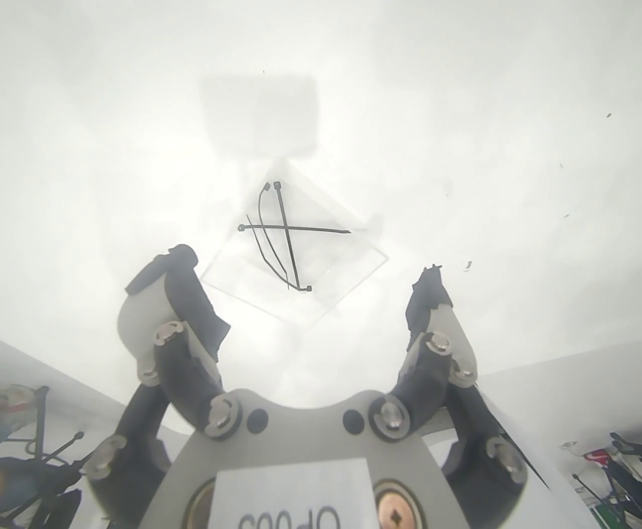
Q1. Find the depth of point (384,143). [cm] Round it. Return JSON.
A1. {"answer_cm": 15}

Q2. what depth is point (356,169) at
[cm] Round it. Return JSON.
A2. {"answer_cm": 16}

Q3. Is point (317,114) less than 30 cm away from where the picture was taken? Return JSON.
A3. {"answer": true}

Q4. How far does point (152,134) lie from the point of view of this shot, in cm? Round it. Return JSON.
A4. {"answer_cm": 14}

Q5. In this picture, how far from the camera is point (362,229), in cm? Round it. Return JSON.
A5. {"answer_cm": 18}

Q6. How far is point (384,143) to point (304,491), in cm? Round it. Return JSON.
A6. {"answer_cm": 17}

